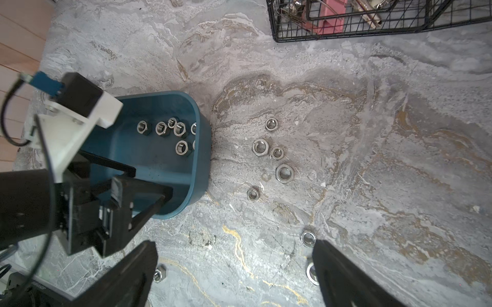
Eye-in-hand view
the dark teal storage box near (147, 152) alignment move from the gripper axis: 166mm left; 57mm down
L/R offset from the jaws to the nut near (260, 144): 35mm right
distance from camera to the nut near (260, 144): 262mm
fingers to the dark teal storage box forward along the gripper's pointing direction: 221mm
